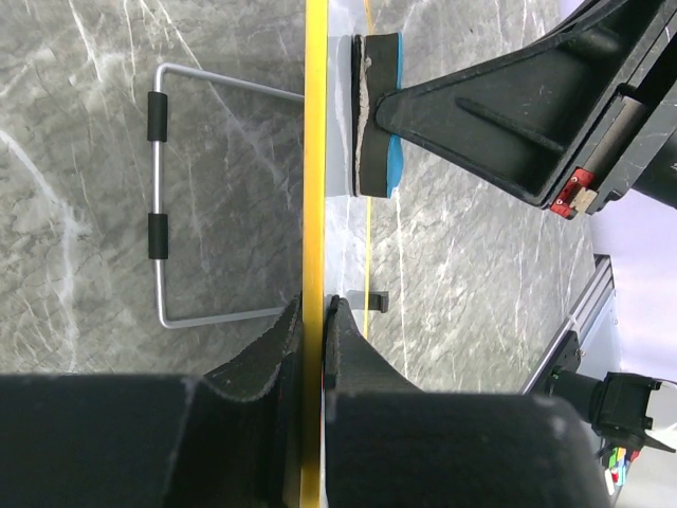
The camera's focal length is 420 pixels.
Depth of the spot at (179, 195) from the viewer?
0.246 m

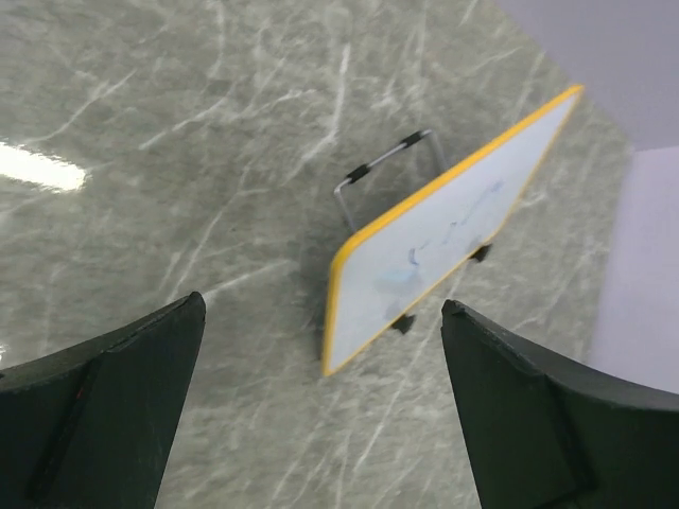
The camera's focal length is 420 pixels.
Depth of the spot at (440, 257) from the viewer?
0.403 m

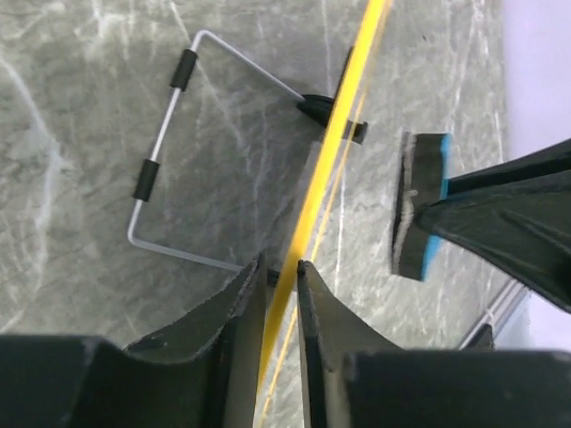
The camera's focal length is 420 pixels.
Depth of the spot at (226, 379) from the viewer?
0.073 m

